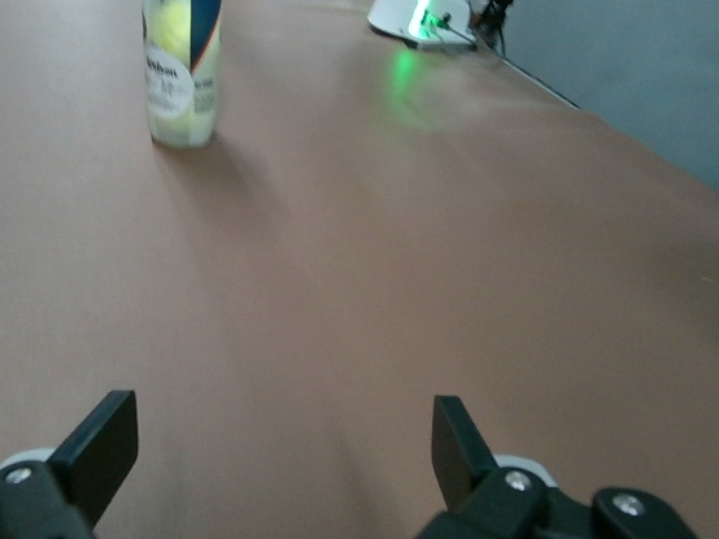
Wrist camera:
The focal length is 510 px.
- Nudging the yellow tennis ball so it sits nearer the image's vertical centre line means moving it which way, left or right?
- right
- Is less or more of the yellow tennis ball found on the photo's right half than on its left half?
- less
